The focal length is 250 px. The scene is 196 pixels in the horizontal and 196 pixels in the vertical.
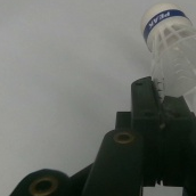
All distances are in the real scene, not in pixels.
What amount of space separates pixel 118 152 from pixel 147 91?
35 mm

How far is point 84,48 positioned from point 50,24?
0.146 feet

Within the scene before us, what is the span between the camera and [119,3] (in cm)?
26.2

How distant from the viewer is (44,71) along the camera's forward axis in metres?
0.225

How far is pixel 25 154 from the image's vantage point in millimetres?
194

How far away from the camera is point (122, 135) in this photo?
7.5cm

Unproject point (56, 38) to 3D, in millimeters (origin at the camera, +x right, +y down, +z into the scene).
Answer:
(-39, -58, 241)

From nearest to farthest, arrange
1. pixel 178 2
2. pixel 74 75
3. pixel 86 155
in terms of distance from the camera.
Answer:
pixel 86 155, pixel 74 75, pixel 178 2

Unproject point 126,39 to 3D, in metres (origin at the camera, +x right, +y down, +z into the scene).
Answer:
(0.028, -0.058, 0.241)

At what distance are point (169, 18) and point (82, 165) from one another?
0.124m

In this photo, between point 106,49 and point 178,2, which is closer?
point 106,49

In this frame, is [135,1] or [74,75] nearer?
[74,75]

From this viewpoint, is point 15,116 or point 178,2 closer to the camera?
point 15,116

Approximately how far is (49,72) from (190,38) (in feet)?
0.478

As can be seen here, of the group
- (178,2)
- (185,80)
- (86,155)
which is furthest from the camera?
(178,2)

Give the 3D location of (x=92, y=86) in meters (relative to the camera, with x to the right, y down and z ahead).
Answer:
(-0.004, -0.011, 0.218)

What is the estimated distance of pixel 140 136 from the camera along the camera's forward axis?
7.3 centimetres

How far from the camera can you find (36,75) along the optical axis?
0.223 m

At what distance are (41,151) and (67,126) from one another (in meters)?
0.027

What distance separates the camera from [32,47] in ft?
0.775

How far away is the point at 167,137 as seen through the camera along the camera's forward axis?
76 mm

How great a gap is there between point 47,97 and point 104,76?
52mm

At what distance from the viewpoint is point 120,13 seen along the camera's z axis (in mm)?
256
